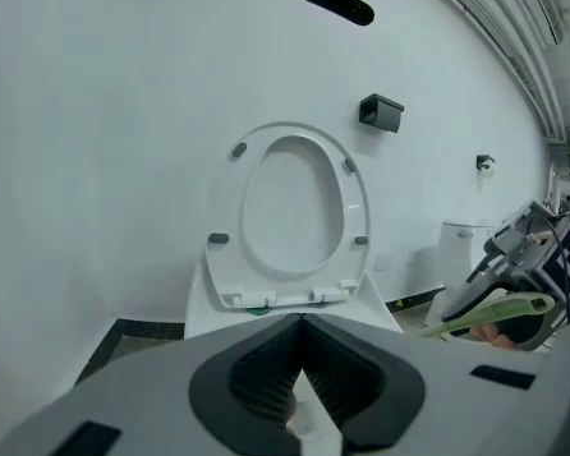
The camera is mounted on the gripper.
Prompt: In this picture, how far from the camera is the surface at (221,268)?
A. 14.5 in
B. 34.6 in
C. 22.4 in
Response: A. 14.5 in

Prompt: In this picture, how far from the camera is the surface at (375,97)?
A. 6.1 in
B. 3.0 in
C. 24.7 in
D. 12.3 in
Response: C. 24.7 in

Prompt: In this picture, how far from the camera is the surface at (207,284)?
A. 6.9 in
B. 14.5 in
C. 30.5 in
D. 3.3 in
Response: B. 14.5 in

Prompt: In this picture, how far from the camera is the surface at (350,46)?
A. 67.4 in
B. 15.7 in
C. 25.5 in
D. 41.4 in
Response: C. 25.5 in

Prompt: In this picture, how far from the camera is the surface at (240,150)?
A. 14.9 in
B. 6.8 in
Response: A. 14.9 in

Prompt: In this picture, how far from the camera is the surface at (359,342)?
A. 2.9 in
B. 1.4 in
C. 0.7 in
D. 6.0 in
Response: A. 2.9 in

